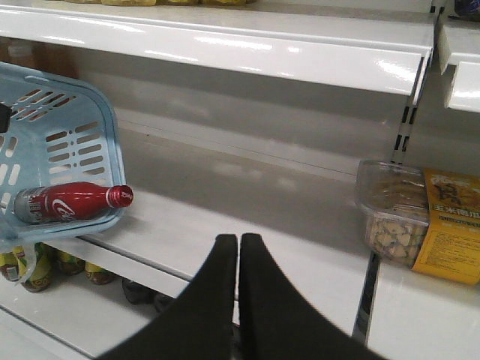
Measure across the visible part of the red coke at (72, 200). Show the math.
Physical size ≈ 5.1 cm
Edges: (71, 183), (75, 220)
Apparent size = √((75 − 71)² + (220 − 183)²) = 37 px
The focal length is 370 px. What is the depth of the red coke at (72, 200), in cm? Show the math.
Distance = focal length × physical size / apparent size = 370 × 5.1 / 37 = 51.0 cm
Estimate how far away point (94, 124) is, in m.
0.576
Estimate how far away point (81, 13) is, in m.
0.380
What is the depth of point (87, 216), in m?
0.503
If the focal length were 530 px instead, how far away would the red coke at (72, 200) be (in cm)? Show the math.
Distance = focal length × physical size / apparent size = 530 × 5.1 / 37 = 73.1 cm
